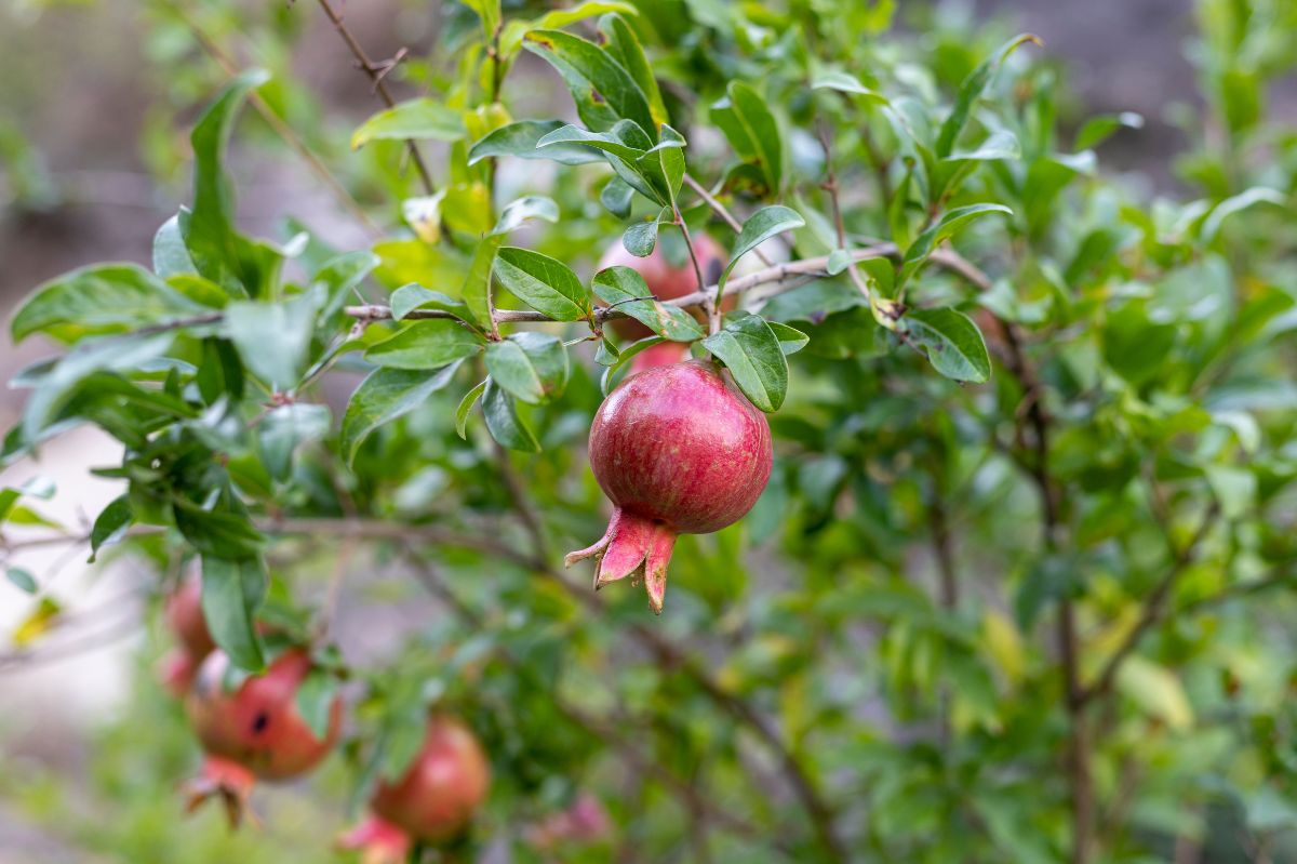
- The green leaf seen at [218, 197], the pomegranate calyx seen at [631, 554]: bigger?
- the green leaf
- open gripper how much for the ripe red pomegranate seen at [673, 467]? Round it. Write numbers in words.
- six centimetres
- In this picture, how far from the camera is the ripe red pomegranate seen at [673, 467]? Round it. Write numbers in words.
- forty-seven centimetres
